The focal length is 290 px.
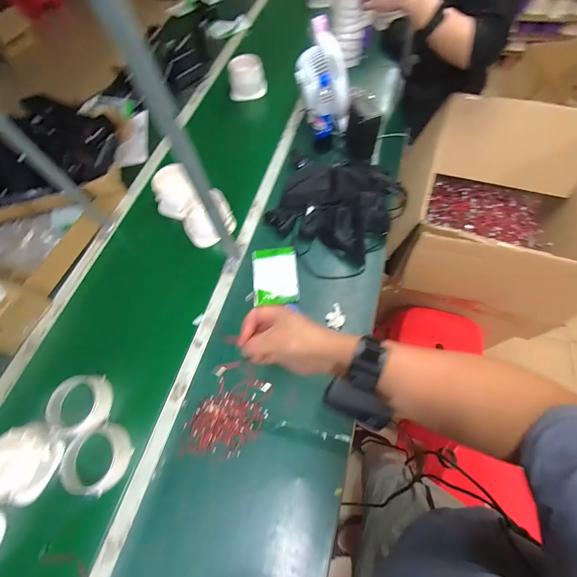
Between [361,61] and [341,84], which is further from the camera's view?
[361,61]

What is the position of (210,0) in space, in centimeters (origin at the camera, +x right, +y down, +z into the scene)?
(-44.6, -163.5, 164.0)

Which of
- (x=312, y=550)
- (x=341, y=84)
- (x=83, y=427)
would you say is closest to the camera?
(x=312, y=550)

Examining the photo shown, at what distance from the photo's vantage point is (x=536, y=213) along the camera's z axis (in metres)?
1.067

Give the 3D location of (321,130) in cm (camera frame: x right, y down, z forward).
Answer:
(10.9, -51.9, 94.9)

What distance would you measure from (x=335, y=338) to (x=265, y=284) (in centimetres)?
50.0

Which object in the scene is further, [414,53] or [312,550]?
[414,53]

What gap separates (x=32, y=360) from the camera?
2.539ft

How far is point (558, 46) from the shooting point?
58.59 inches

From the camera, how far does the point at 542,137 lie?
0.943m

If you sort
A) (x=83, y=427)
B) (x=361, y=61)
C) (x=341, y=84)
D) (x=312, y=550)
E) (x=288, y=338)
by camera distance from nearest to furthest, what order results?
(x=288, y=338) < (x=312, y=550) < (x=83, y=427) < (x=341, y=84) < (x=361, y=61)

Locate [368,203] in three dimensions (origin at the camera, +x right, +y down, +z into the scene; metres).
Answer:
(0.205, -0.218, 0.743)

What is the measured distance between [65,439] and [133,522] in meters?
0.239

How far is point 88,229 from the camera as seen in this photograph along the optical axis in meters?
0.887

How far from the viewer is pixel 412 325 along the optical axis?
1.035m

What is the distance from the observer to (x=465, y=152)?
102.7 cm

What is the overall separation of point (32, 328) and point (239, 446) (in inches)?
25.45

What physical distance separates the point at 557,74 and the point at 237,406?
2.186 m

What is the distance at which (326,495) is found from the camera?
59.0 centimetres

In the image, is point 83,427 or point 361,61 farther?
point 361,61

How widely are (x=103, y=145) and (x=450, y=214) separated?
1146 mm

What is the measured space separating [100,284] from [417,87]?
4.009ft

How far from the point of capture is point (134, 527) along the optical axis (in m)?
0.584
